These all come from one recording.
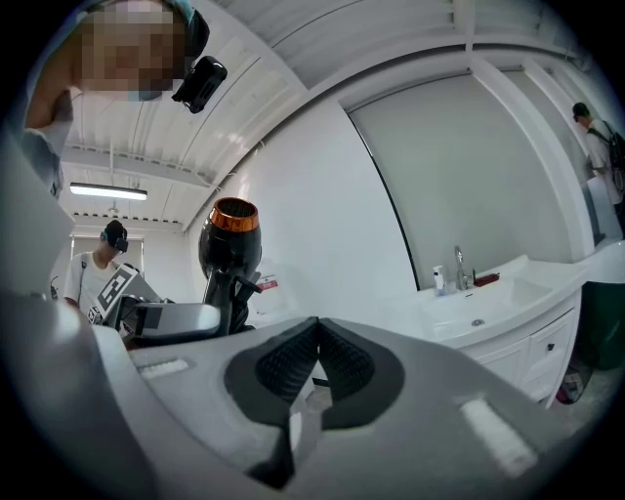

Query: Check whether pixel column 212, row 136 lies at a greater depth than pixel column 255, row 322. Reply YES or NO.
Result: YES.
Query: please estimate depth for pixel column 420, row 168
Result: Approximately 3.0 ft.
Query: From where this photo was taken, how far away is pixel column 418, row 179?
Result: Approximately 3.0 ft.
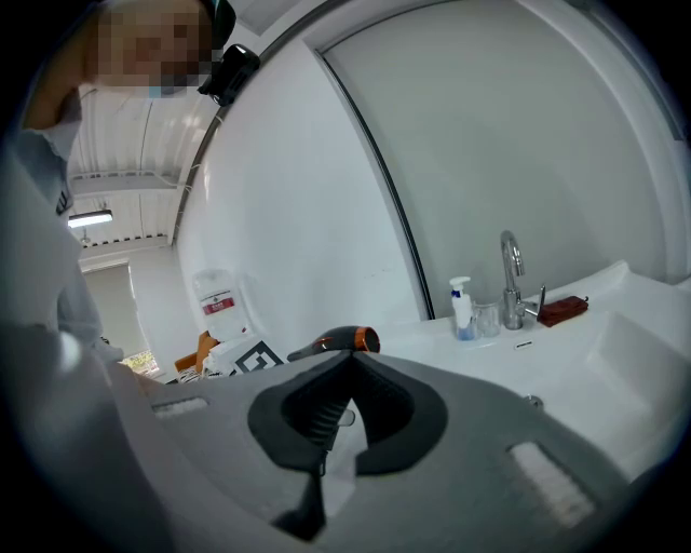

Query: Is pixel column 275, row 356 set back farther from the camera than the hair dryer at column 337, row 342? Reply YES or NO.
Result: NO.
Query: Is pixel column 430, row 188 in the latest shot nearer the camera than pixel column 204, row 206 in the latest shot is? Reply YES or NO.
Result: YES.
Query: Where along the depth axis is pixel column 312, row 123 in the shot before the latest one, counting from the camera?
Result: Approximately 4.0 ft.
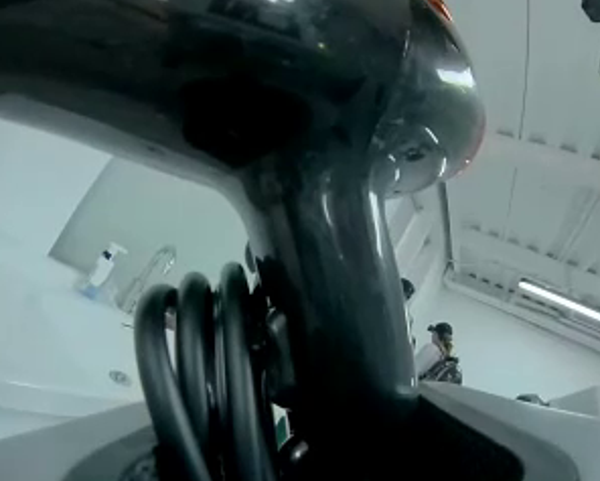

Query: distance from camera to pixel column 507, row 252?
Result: Approximately 10.8 ft.
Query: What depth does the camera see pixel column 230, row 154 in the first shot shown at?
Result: Approximately 5.4 ft.
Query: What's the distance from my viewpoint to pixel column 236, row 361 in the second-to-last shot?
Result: Approximately 0.6 ft.
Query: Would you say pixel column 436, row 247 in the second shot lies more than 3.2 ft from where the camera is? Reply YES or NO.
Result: NO.
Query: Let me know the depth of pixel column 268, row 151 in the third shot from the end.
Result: Approximately 5.0 ft.
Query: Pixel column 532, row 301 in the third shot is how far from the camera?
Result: Approximately 12.6 ft.
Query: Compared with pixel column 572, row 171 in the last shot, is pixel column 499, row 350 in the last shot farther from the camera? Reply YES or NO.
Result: YES.
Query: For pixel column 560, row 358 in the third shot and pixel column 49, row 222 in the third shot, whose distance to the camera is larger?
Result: Pixel column 560, row 358 in the third shot.
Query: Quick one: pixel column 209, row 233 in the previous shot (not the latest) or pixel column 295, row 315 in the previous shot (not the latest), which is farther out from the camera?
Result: Pixel column 209, row 233 in the previous shot (not the latest).
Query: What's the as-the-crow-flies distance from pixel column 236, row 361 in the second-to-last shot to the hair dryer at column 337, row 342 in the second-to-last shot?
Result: Approximately 0.5 ft.
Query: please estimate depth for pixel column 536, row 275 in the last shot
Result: Approximately 10.8 ft.
